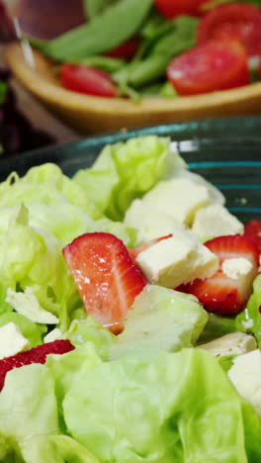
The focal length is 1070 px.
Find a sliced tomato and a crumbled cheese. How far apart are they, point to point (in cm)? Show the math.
Sliced tomato: at (210, 68), depth ≈ 56.0 cm
Crumbled cheese: at (236, 267), depth ≈ 35.5 cm
Difference across the image ≈ 9.7 cm
Depth difference = 56.0 − 35.5 = 20.5 cm
Distance = √(difference across the image² + depth difference²) = √(9.7² + 20.5²) = 22.7 cm
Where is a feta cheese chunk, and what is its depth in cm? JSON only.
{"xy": [177, 261], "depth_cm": 34.5}
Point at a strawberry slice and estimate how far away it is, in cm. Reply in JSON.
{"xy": [104, 277], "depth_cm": 33.7}
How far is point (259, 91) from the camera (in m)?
0.514
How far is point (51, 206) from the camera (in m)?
0.372
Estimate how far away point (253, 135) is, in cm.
43.6
